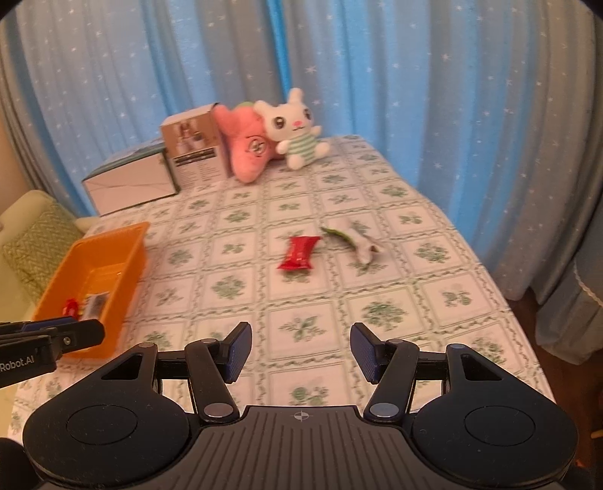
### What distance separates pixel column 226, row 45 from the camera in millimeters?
689 mm

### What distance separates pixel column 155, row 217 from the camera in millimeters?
605 mm

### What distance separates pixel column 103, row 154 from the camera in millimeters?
1006 mm

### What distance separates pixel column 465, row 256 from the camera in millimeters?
376 mm

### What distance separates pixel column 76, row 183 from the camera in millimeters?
1114 mm

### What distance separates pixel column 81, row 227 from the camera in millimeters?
1110 mm

